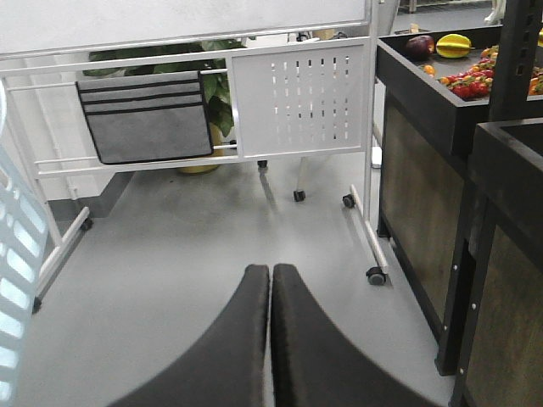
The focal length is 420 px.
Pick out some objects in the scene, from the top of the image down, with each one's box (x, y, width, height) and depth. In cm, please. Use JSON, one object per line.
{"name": "white metal rolling rack", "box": [0, 0, 387, 293], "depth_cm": 141.8}
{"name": "black wooden display stand", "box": [377, 0, 166, 375], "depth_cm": 111.6}
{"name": "yellow fruit", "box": [436, 34, 36, 25], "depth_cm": 133.8}
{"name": "dark purple eggplant", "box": [405, 35, 30, 26], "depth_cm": 136.0}
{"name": "white perforated panel", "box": [232, 39, 140, 118], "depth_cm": 141.8}
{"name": "gray fabric organizer", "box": [76, 71, 137, 93], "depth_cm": 142.5}
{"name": "red tomato", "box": [469, 81, 20, 16], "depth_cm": 102.7}
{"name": "red tomato", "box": [451, 85, 21, 15], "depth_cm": 102.1}
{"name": "black wooden display stand", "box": [451, 119, 92, 288], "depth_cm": 79.2}

